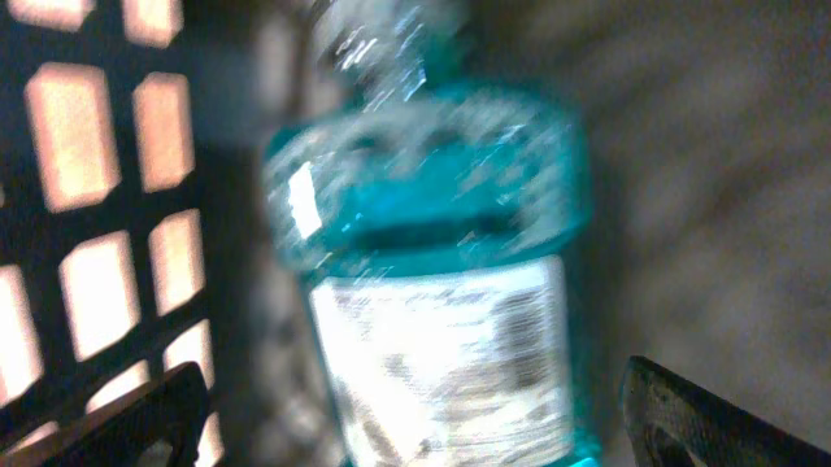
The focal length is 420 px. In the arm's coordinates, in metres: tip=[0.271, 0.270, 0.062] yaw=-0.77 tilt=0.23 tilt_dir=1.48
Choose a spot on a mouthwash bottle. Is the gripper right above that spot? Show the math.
Mouthwash bottle: pixel (429, 293)
Going straight down, the gripper lands at: (418, 360)
Error right in the picture ≈ 0.002 m
Error up in the picture ≈ 0.018 m
Picture right, in the arm's axes = (cos(yaw), sin(yaw)) = (cos(-0.77), sin(-0.77)) = (0.718, -0.696)
Picture up, in the arm's axes = (-sin(yaw), cos(yaw)) = (0.696, 0.718)
Move = error right · picture right + error up · picture up = 0.002 · (0.718, -0.696) + 0.018 · (0.696, 0.718) = (0.014, 0.012) m
New position = tip + move = (0.271, 0.270) + (0.014, 0.012) = (0.285, 0.282) m
Length of the move = √(0.014² + 0.012²) = 0.018 m
Lined up (within 0.02 m)? 0.018 < 0.02, so yes
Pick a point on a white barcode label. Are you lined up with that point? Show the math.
White barcode label: pixel (446, 344)
Going straight down, the gripper lands at: (418, 360)
Error right in the picture ≈ 0.006 m
Error up in the picture ≈ 0.005 m
Picture right, in the arm's axes = (cos(yaw), sin(yaw)) = (cos(-0.77), sin(-0.77)) = (0.718, -0.696)
Picture up, in the arm's axes = (-sin(yaw), cos(yaw)) = (0.696, 0.718)
Move = error right · picture right + error up · picture up = 0.006 · (0.718, -0.696) + 0.005 · (0.696, 0.718) = (0.008, -0.001) m
New position = tip + move = (0.271, 0.270) + (0.008, -0.001) = (0.279, 0.269) m
Length of the move = √(0.008² + (-0.001)²) = 0.008 m
Lined up (within 0.02 m)? 0.008 < 0.02, so yes
